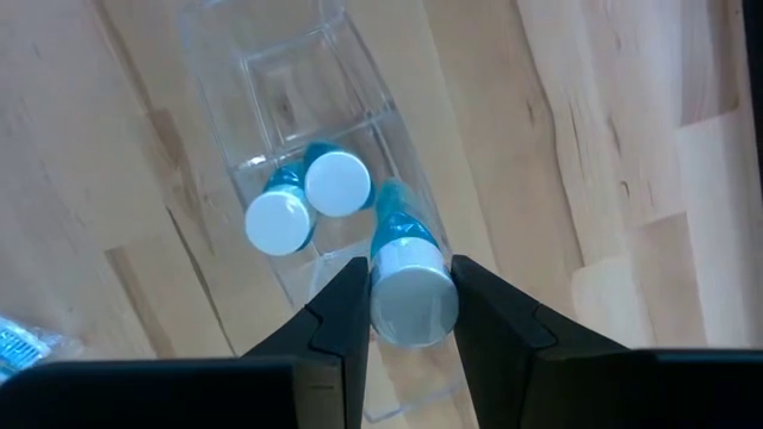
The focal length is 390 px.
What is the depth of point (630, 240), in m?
0.254
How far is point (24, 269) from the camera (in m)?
0.221
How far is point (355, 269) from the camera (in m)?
0.095
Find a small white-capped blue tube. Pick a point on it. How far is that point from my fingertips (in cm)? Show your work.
Where the fingertips would meet: at (416, 278), depth ≈ 10.9 cm
Small white-capped blue tube: at (340, 192), depth ≈ 13.3 cm
Forward = object depth − fingertip depth = 13.3 − 10.9 = 2.4 cm
Right of the fingertips ≈ -2.4 cm
Down from the fingertips ≈ -2.5 cm
Straight-line distance = √(forward² + right² + down²) = √(2.4² + (-2.4)² + (-2.5)²) = 4.2 cm
